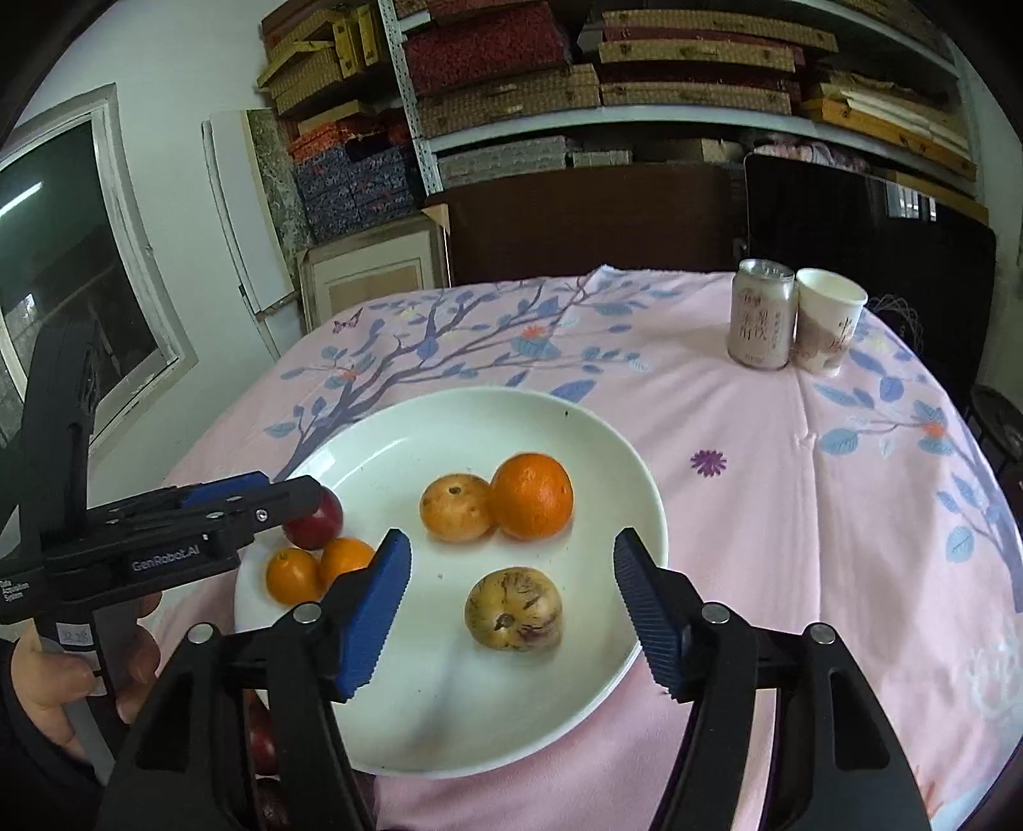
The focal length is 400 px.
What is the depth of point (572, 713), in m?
0.120
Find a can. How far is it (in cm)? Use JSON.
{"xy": [763, 315], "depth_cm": 27.8}
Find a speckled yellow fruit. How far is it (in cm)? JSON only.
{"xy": [513, 611], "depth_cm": 14.9}
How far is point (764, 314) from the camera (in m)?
0.278
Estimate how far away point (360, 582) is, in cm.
8.7
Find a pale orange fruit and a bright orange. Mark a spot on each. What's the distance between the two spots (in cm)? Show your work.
Pale orange fruit: pixel (456, 507), depth ~ 21.1 cm
Bright orange: pixel (532, 486), depth ~ 19.6 cm
Gap across the image ~ 4.3 cm
Depth gap = 21.1 - 19.6 = 1.5 cm
Distance = sqrt(gap across the image**2 + depth gap**2) = sqrt(4.3**2 + 1.5**2) = 4.6 cm
